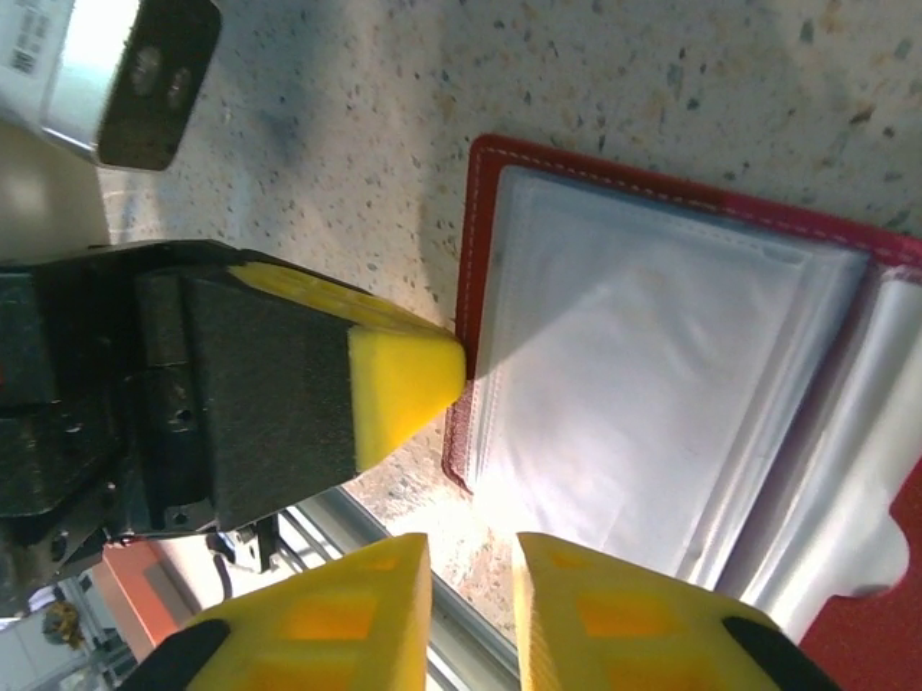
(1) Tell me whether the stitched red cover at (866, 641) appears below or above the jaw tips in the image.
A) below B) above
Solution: A
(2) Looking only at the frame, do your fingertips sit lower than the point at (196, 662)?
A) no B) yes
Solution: A
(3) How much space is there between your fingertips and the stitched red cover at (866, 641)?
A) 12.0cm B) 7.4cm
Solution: B
